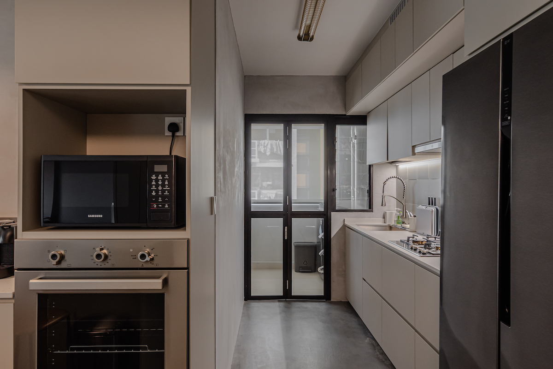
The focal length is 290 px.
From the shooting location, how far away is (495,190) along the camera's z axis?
3.08 ft

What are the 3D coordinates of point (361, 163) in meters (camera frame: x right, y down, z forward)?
(1.03, -0.26, 3.46)

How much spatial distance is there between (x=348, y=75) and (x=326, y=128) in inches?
25.7

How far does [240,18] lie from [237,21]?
6cm

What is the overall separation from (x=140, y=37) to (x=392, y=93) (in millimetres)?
2188

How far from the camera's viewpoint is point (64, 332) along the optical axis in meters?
1.08

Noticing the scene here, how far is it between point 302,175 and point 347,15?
178cm

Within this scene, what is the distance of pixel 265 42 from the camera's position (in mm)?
2604

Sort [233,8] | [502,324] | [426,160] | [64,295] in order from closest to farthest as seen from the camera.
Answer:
[502,324] → [64,295] → [233,8] → [426,160]

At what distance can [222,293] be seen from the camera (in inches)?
72.5

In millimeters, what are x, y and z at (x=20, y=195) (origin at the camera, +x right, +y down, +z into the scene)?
(-961, 42, 1076)

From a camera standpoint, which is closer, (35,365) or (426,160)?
(35,365)

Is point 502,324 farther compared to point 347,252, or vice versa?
point 347,252

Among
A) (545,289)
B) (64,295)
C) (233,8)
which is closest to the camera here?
(545,289)

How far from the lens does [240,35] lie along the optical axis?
2492 millimetres

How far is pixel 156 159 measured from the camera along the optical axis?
3.66 ft

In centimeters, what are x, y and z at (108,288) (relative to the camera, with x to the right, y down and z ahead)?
(-60, 37, 102)

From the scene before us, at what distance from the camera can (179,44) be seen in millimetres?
1072

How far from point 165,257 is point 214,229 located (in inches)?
20.1

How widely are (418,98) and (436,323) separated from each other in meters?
1.51

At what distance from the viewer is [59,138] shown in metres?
1.23

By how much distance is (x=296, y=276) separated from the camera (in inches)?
138

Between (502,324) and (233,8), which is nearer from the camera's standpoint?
(502,324)
